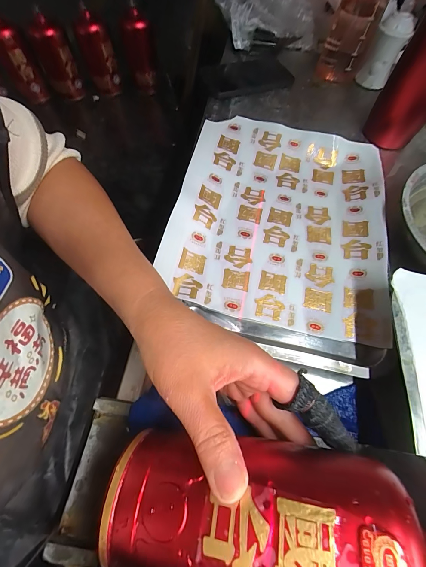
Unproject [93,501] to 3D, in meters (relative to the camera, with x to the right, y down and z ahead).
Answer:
(-0.092, 0.169, 0.223)

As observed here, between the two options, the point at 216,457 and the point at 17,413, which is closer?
the point at 216,457

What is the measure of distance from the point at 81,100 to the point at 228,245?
0.81 meters

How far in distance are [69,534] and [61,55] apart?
3.053 ft

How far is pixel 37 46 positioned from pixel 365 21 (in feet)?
2.43

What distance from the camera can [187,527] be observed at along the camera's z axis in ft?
0.47

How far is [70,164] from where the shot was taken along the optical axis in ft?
0.91

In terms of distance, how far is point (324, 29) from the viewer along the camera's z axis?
52.4cm

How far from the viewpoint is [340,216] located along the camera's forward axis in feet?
1.22

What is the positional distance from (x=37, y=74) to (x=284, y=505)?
1024 mm

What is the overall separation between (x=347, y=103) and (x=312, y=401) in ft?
1.73

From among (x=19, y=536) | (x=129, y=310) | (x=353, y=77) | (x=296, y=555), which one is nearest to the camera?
(x=296, y=555)

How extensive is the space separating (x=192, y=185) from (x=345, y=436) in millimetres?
304

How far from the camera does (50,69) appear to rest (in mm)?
716

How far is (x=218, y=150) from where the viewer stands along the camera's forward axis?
1.318 ft

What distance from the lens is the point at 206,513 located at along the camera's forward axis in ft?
0.47

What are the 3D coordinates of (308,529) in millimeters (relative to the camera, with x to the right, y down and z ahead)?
(44, 113, 130)

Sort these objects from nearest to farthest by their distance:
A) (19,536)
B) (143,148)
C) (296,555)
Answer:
(296,555), (19,536), (143,148)

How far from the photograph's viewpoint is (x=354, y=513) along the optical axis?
0.13 m

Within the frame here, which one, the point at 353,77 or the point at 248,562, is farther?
the point at 353,77

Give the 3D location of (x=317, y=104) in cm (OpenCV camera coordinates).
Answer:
(19.1, -32.8, 49.2)

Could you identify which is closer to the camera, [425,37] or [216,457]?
[216,457]

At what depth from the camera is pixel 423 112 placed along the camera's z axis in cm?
39.2
